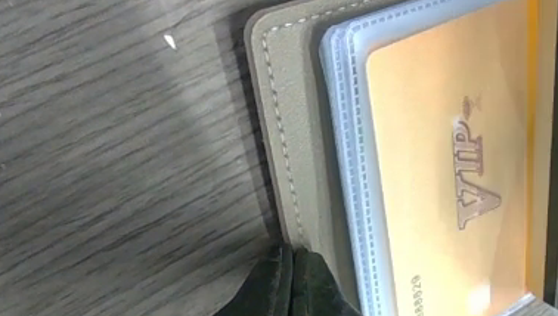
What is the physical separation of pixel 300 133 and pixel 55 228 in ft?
0.177

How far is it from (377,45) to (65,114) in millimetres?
65

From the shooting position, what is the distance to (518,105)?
156mm

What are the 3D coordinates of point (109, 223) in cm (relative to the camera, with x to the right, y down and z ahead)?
(-3.4, 1.4, 13.1)

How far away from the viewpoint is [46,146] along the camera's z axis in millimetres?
122

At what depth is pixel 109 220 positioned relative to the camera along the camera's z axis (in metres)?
0.131

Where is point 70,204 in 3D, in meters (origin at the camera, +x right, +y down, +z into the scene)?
(-0.041, 0.009, 0.127)

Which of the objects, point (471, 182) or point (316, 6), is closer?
point (316, 6)

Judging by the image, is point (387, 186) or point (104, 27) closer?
point (104, 27)

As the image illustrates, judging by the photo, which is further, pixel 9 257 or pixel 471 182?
pixel 471 182

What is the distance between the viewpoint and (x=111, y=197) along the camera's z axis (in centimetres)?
13.0

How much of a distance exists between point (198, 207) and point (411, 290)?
58 mm

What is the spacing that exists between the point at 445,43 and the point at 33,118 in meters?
0.088

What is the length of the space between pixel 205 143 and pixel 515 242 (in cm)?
9.0

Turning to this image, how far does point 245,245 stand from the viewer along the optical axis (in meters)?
0.146

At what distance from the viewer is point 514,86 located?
154 mm

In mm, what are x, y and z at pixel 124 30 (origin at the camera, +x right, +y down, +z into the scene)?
(-29, -24, 121)

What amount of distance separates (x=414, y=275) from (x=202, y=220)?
0.180 ft

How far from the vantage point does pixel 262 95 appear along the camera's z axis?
134 mm

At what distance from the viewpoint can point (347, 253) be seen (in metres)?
0.152

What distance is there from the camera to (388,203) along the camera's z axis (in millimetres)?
147
